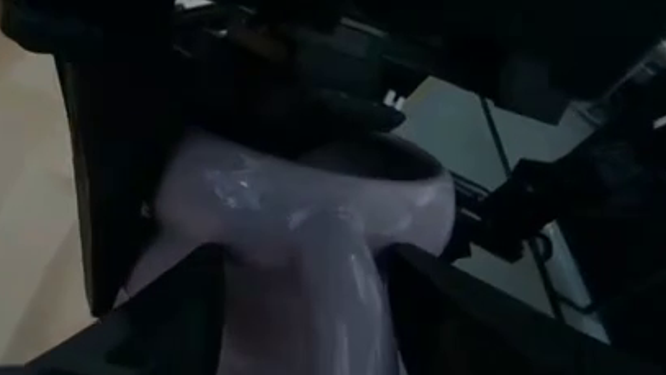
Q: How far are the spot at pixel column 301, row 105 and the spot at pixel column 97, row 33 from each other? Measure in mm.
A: 48 mm
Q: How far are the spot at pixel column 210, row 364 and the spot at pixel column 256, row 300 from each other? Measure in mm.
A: 27 mm
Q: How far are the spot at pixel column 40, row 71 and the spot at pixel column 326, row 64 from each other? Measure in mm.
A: 364 mm
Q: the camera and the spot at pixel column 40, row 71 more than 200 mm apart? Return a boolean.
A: true
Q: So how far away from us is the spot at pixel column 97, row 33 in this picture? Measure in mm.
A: 90 mm
